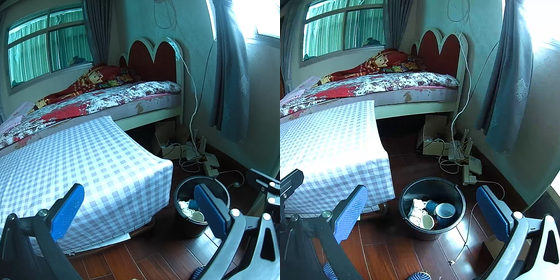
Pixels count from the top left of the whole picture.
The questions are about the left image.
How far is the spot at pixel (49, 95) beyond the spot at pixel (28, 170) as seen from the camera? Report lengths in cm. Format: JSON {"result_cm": 103.5}
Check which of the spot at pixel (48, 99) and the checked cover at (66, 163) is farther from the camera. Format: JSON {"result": "spot at pixel (48, 99)"}
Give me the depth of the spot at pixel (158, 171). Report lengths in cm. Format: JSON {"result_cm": 33.2}
